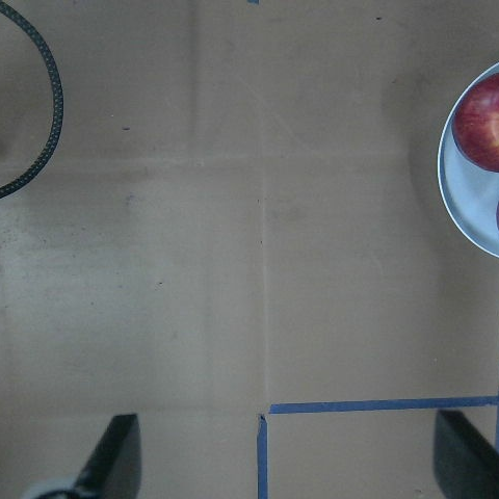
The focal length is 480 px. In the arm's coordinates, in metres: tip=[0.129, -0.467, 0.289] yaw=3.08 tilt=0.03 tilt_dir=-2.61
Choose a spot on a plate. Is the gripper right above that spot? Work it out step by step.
Plate: at (471, 189)
Spot straight below the gripper: (256, 284)
Error right in the image ≈ 0.198 m
Error up in the image ≈ 0.084 m
Image right, in the arm's axes = (cos(yaw), sin(yaw)) = (cos(3.08), sin(3.08)) = (-0.998, 0.062)
Image up, in the arm's axes = (-sin(yaw), cos(yaw)) = (-0.062, -0.998)
Move = error right * image right + error up * image up = 0.198 * (-0.998, 0.062) + 0.084 * (-0.062, -0.998) = (-0.203, -0.072) m
Target = tip + move = (0.129, -0.467) + (-0.203, -0.072) = (-0.074, -0.539) m
Distance to move = sqrt((-0.203)^2 + (-0.072)^2) = 0.215 m
Lined up (within 0.02 m)? 0.215 >= 0.02, so no
